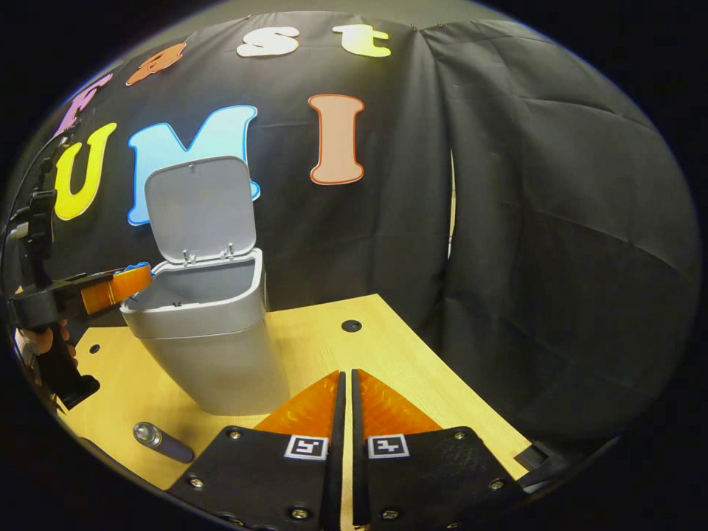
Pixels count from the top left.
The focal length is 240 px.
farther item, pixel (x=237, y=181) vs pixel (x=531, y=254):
pixel (x=531, y=254)
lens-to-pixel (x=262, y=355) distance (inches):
10.9
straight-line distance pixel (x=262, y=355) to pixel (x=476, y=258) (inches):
22.2
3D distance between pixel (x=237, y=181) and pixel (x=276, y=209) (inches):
8.9
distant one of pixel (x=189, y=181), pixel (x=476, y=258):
pixel (x=476, y=258)
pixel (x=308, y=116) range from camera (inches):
18.6
